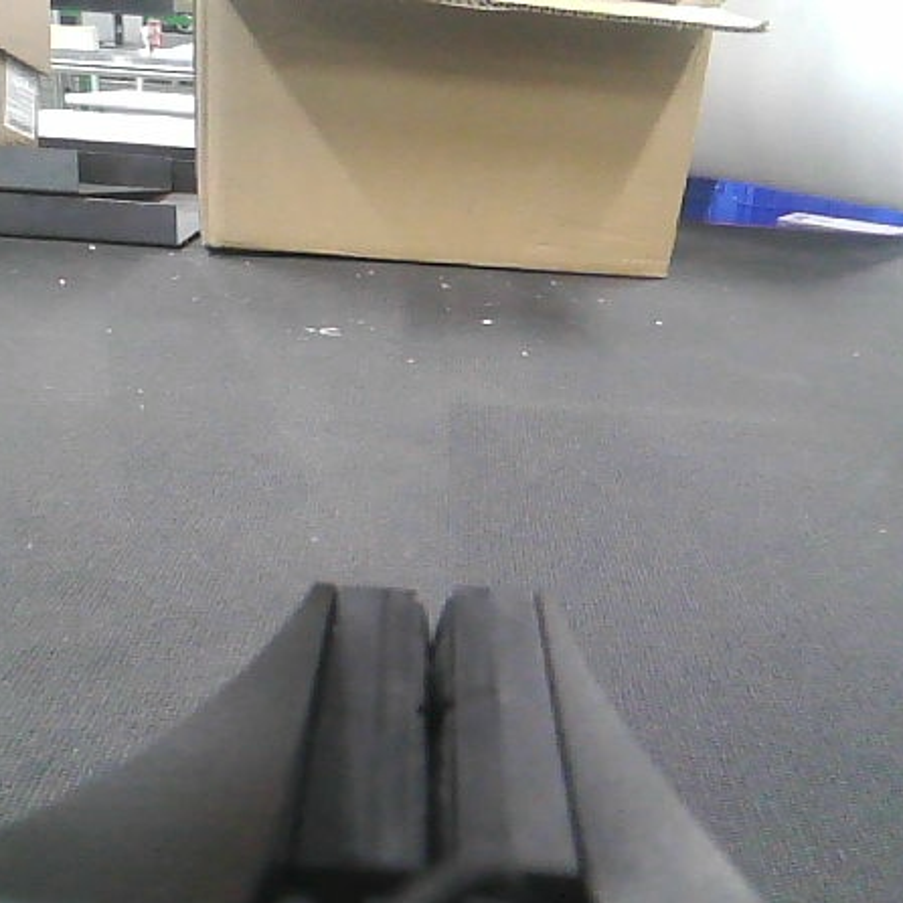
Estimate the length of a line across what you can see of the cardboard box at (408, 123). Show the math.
Physical size: about 43.3 cm
Endpoints: (201, 110), (690, 141)
Size in the image = sqrt((690 - 201)^2 + (141 - 110)^2) = 490 px
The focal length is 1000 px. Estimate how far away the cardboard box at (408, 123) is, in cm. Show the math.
Depth = focal length * physical size / size in the image = 1000 * 43.3 / 490 = 88.4 cm
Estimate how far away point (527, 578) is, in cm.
41.6
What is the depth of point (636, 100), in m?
0.890
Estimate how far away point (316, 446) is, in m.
0.525
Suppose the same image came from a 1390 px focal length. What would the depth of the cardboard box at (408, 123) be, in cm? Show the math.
Depth = focal length * physical size / size in the image = 1390 * 43.3 / 490 = 122.8 cm
